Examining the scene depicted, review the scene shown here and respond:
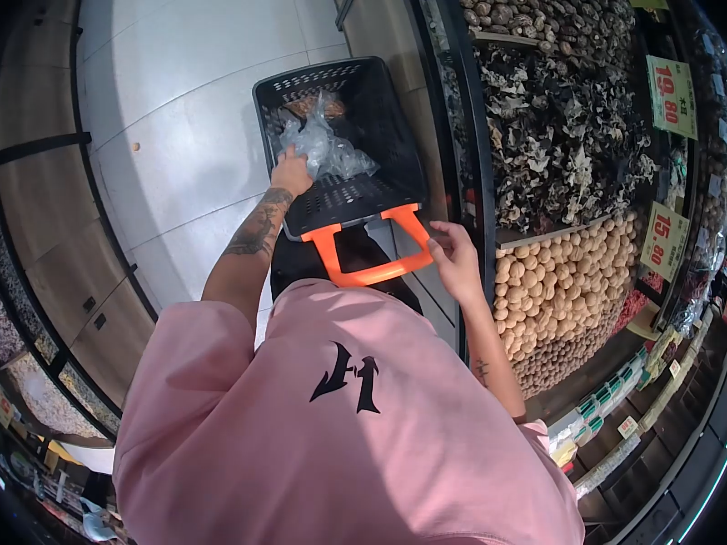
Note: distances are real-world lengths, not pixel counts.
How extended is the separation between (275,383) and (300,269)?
0.417m

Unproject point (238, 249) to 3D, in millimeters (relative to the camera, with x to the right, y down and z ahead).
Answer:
(-167, -31, 344)

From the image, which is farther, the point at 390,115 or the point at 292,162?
the point at 390,115

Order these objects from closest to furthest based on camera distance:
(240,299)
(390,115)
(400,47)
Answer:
1. (240,299)
2. (400,47)
3. (390,115)

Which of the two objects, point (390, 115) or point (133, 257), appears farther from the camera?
point (133, 257)

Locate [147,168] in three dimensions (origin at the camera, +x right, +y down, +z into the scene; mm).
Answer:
(-1088, -518, 1011)

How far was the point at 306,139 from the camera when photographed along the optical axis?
70.3 centimetres

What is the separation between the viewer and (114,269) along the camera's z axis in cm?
101.9

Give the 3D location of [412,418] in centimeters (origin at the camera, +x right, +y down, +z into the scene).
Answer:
(3.9, 11.5, 19.6)

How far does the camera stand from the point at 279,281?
58.0 centimetres

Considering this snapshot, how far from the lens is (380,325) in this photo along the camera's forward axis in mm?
339

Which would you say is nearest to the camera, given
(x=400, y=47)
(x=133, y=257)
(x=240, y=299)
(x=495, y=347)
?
(x=240, y=299)

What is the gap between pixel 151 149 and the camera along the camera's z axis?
0.971 m

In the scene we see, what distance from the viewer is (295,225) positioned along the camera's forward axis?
73.5cm

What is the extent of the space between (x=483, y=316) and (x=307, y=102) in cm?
98.1

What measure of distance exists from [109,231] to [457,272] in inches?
69.15

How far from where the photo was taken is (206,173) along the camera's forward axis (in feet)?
3.623

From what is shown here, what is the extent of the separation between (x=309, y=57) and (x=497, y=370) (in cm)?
134.4

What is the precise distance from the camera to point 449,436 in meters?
0.190

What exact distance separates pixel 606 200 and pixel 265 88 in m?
0.929

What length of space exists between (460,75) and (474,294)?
367mm

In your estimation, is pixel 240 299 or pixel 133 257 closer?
pixel 240 299

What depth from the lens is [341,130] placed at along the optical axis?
99.1 centimetres
